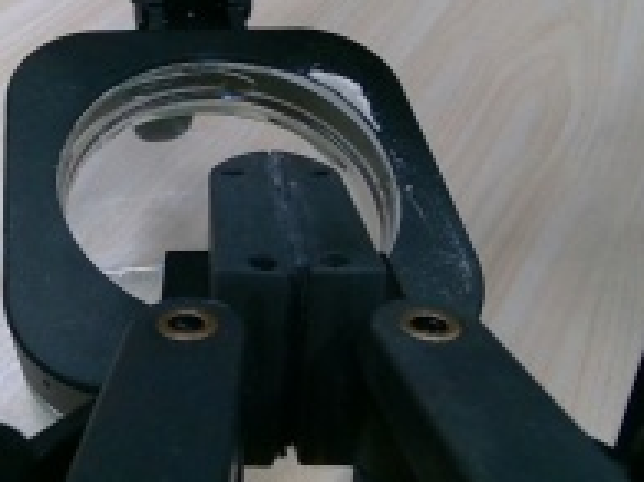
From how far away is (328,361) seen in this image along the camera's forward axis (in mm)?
86

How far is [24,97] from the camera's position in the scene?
0.111 metres

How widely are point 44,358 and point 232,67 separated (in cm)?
6.4

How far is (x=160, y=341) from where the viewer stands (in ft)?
0.239

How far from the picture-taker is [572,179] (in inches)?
10.23

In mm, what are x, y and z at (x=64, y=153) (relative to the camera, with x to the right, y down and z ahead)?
(-39, -13, 105)

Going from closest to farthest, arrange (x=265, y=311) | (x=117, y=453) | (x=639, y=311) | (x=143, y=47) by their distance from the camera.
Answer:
(x=117, y=453) → (x=265, y=311) → (x=143, y=47) → (x=639, y=311)

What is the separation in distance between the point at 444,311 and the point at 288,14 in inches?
8.71

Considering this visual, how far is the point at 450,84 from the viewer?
0.903 feet

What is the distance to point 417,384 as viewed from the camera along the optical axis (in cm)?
6.9

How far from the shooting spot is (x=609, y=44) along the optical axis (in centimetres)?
31.1

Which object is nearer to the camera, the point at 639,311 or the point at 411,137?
the point at 411,137

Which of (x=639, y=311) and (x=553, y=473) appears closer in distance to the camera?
(x=553, y=473)

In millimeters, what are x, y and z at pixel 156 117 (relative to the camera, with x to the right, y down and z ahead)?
(-30, -23, 128)

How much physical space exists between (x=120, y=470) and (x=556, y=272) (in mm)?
199

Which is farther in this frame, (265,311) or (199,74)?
(199,74)

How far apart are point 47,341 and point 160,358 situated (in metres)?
0.024

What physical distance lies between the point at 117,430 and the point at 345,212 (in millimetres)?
49

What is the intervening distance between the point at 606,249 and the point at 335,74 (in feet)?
0.482

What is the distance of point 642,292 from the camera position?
23.8cm

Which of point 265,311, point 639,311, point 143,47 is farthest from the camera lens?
point 639,311

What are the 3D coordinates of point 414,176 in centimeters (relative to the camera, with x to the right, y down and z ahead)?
(1.4, -1.0, 11.8)

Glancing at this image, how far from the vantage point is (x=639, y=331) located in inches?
8.98
